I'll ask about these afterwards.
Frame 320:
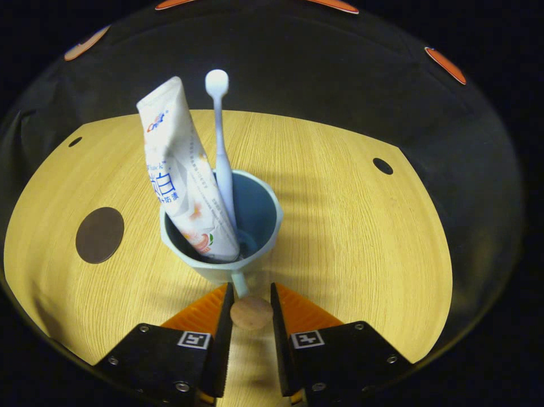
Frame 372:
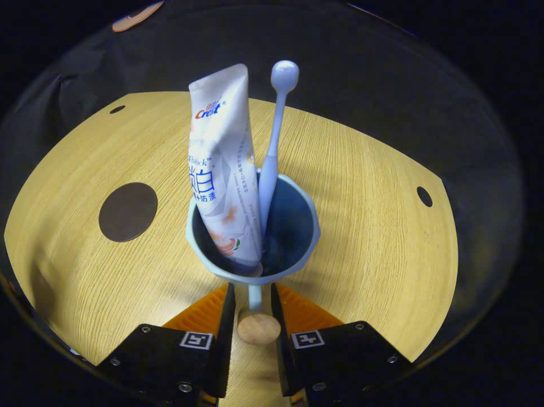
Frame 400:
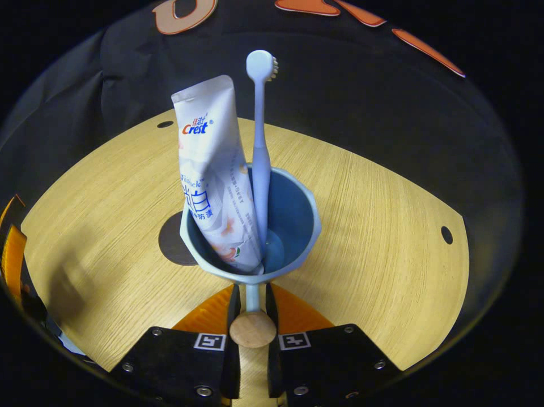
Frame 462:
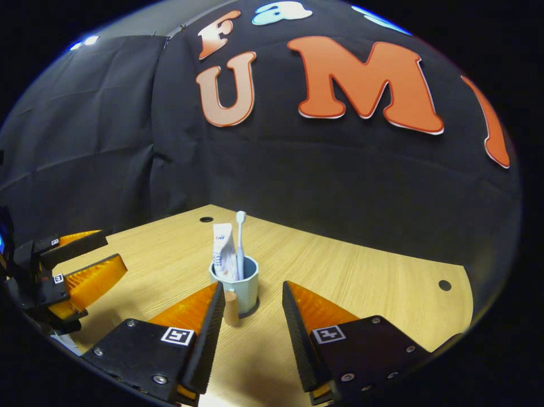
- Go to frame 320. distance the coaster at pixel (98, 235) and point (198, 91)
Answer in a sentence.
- The direct distance between the coaster at pixel (98, 235) and point (198, 91) works out to 0.429 meters.
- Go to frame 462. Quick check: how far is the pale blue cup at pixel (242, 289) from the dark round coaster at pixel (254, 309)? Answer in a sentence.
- The distance separating the pale blue cup at pixel (242, 289) and the dark round coaster at pixel (254, 309) is roughly 0.098 meters.
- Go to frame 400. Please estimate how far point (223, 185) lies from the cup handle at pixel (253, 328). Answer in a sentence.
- distance from point (223, 185) to the cup handle at pixel (253, 328) is roughly 0.088 meters
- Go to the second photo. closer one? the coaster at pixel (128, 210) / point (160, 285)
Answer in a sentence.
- In the comparison between the coaster at pixel (128, 210) and point (160, 285), the closer to the camera is point (160, 285).
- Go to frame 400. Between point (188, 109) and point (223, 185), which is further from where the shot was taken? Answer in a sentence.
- Between point (223, 185) and point (188, 109), the greater distance from the camera belongs to point (223, 185).
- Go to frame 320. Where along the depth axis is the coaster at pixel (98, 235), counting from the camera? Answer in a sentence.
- The camera is separated from the coaster at pixel (98, 235) by 0.162 meters.
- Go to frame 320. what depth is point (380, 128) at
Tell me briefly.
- The scene depth at point (380, 128) is 0.365 meters.
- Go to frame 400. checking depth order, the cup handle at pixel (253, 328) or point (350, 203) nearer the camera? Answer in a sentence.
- Comparing the cup handle at pixel (253, 328) and point (350, 203), the smaller distance from the camera belongs to the cup handle at pixel (253, 328).
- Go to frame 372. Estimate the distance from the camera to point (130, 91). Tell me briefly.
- The distance between the lens and point (130, 91) is 0.373 meters.
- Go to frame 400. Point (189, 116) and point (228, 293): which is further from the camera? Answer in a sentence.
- Measured from the camera, the farther of point (189, 116) and point (228, 293) is point (228, 293).
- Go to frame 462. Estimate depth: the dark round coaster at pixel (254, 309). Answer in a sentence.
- Seen from the camera, the dark round coaster at pixel (254, 309) lies at a depth of 0.286 meters.
